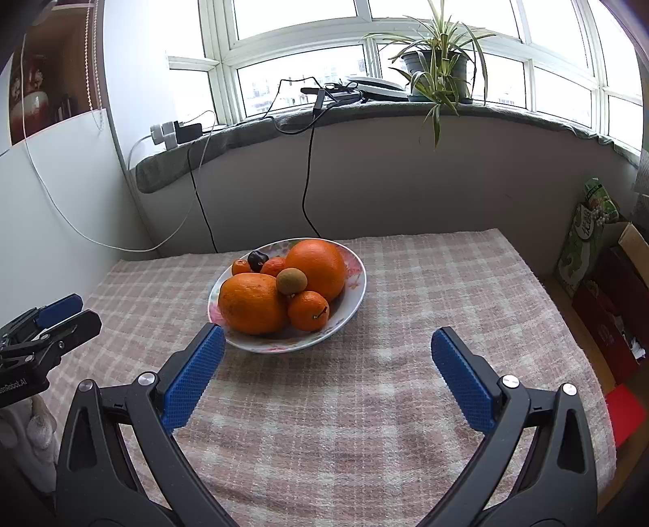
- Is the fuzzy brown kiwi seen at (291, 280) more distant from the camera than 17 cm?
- yes
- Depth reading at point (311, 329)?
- 21.6 cm
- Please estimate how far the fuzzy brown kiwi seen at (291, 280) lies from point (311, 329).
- 4.8 cm
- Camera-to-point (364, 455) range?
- 13.6 cm
